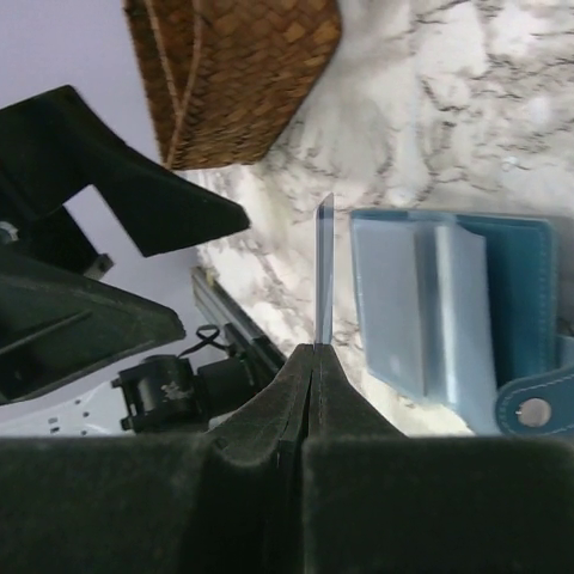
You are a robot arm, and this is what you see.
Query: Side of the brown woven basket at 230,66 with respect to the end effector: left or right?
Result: Left, that's it.
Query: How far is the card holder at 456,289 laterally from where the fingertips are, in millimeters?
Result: 61 mm to the right, more or less.
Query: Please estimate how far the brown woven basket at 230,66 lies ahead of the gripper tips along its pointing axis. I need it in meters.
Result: Roughly 0.179 m ahead of the tips.
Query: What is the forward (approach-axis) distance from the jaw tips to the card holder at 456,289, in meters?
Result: About 0.056 m along the axis.
